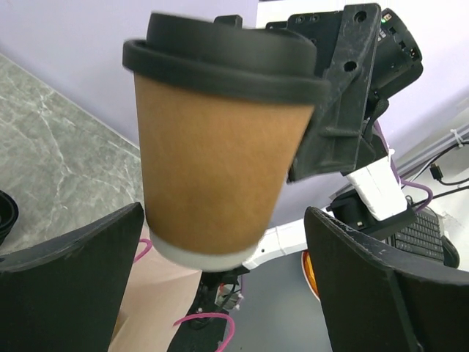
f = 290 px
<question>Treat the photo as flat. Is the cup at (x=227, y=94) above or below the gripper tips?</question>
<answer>above</answer>
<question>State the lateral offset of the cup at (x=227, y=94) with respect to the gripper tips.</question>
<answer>4 millimeters to the right</answer>
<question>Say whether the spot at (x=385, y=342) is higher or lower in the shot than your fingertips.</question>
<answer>lower</answer>
